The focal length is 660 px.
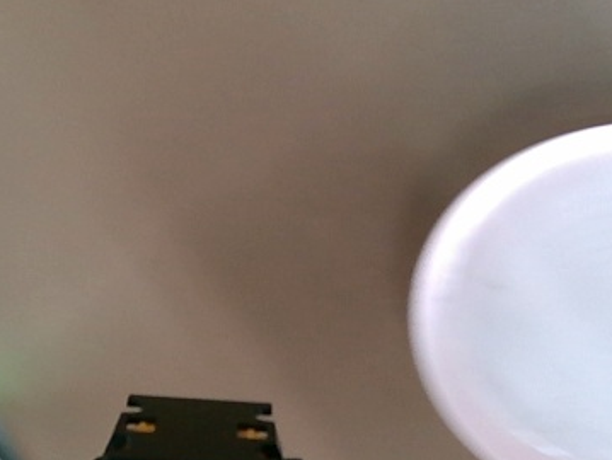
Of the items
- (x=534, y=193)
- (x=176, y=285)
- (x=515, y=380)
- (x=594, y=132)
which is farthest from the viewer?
(x=176, y=285)

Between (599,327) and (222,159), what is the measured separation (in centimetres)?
20.9

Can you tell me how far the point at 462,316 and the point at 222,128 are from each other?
16.2 cm

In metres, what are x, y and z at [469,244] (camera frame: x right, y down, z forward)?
(0.077, 0.007, 0.322)

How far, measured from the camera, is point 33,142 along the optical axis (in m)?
0.425

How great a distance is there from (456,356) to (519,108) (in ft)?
0.409

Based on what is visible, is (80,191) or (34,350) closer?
(80,191)

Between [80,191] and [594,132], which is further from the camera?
[80,191]

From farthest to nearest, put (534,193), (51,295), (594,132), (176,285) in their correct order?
(51,295)
(176,285)
(534,193)
(594,132)

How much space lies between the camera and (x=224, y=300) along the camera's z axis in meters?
0.397

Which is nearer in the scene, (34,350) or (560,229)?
(560,229)

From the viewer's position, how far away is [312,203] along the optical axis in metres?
0.357

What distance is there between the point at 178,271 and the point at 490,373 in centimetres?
19.0

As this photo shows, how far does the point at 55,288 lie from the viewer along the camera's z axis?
17.81 inches

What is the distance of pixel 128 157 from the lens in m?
0.397

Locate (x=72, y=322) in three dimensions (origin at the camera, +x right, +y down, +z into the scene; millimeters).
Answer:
(-166, 66, 454)

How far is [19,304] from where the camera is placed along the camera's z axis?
472mm

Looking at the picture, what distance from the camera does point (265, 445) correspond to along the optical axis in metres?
0.131

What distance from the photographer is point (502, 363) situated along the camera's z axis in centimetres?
33.4

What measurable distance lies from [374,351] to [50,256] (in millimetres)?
235

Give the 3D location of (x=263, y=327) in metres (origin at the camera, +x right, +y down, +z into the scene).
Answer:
(-0.026, 0.058, 0.391)

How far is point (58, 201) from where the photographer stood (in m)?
0.429

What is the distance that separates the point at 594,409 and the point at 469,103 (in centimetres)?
15.7
